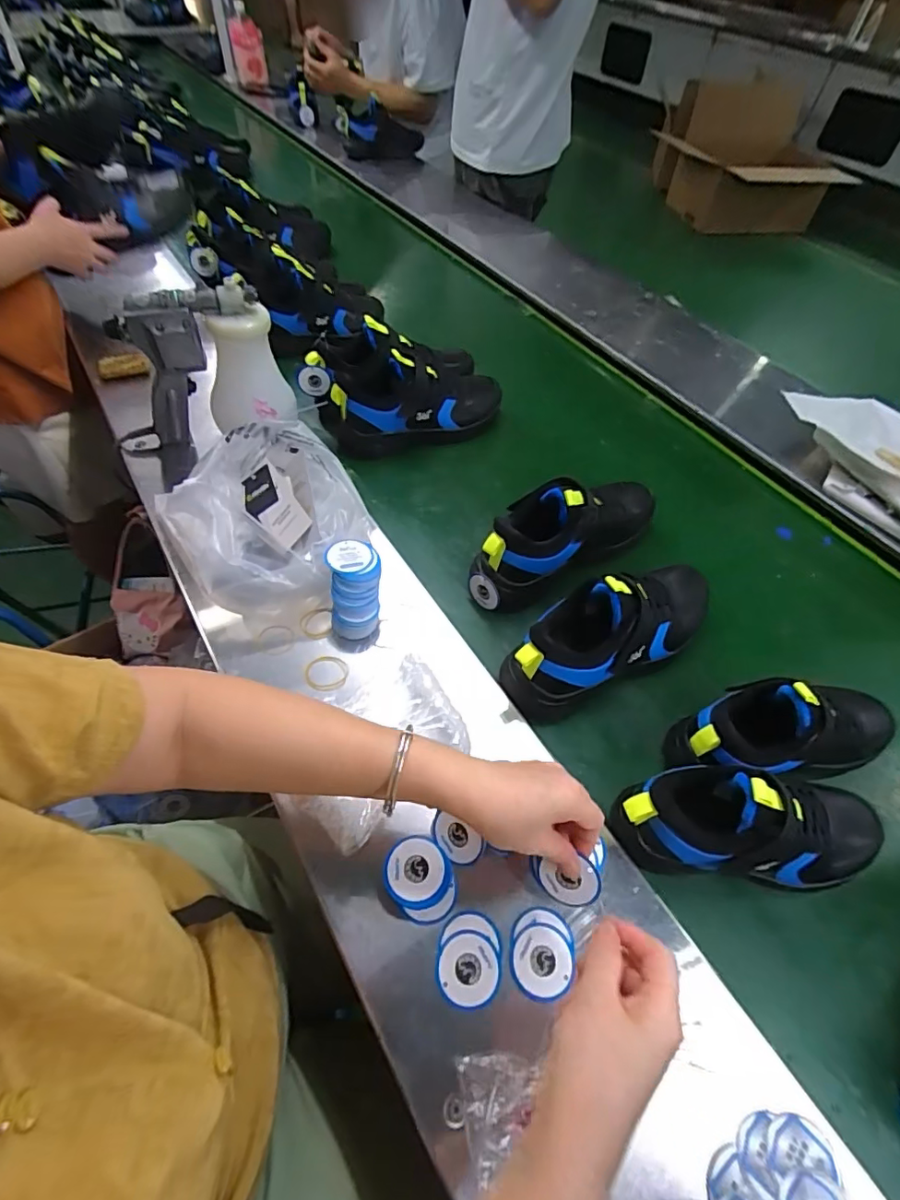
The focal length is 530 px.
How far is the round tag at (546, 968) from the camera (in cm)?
40.7
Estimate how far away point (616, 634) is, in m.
0.518
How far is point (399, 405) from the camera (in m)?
0.746
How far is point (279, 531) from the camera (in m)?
0.544
